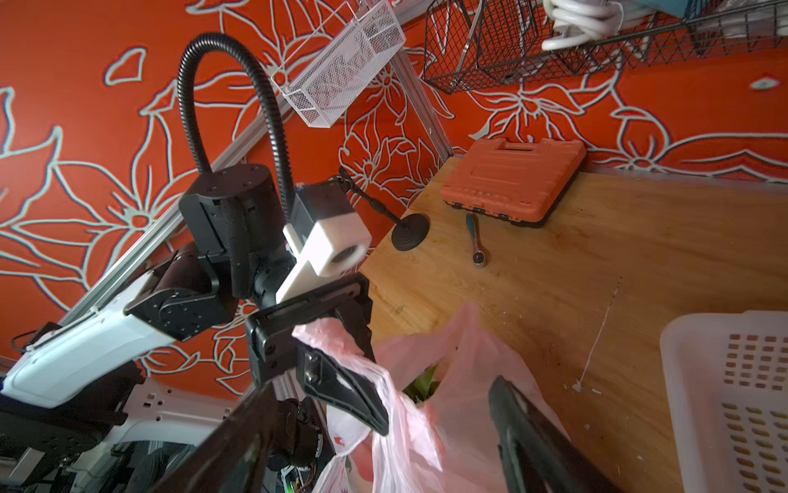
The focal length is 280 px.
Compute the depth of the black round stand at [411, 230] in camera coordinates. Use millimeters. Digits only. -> 764
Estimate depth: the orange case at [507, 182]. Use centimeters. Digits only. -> 59.9
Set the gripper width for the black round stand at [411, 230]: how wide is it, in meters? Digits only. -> 0.114
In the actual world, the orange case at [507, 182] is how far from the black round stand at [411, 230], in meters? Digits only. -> 0.270
